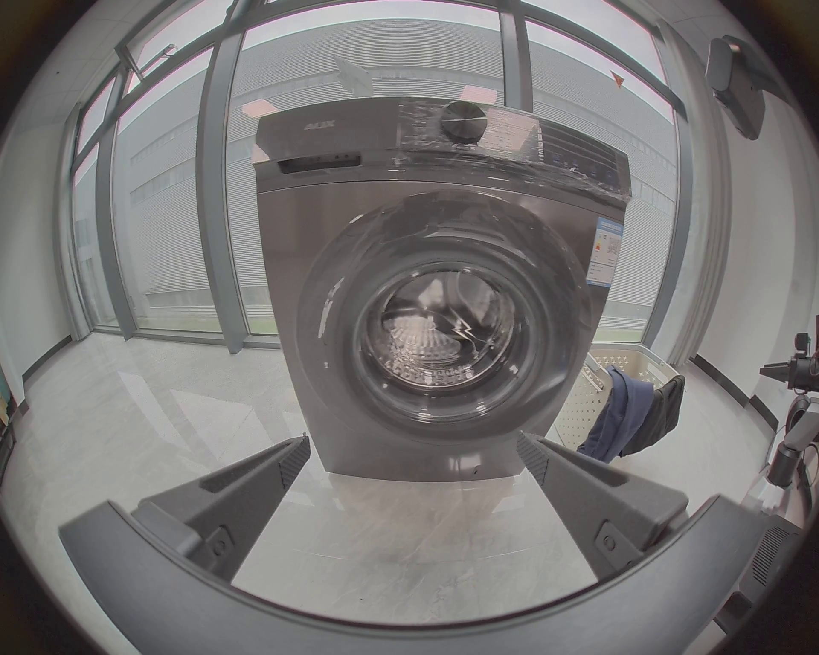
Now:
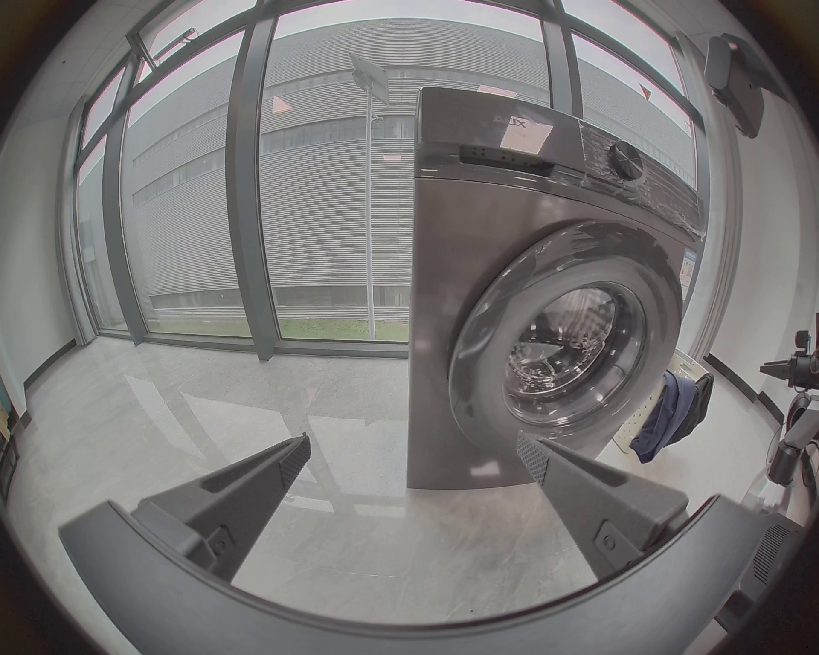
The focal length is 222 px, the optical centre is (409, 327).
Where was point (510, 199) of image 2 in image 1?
[325, 195]
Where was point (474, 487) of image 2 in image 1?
[391, 479]
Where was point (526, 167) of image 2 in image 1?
[336, 163]
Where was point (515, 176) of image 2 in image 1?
[331, 173]
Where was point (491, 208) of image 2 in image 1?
[309, 207]
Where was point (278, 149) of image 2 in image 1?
[243, 159]
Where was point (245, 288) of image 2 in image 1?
[215, 287]
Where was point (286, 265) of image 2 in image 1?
[251, 265]
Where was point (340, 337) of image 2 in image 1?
hidden
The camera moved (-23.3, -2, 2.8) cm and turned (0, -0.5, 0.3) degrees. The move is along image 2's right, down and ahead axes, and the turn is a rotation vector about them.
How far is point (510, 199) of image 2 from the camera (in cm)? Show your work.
Match in image 1: (325, 195)
Lens distortion: too large to triangulate
Depth ≈ 23.1 cm
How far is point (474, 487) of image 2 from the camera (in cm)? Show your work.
Match in image 1: (391, 479)
Lens distortion: too large to triangulate
Depth ≈ 52.9 cm
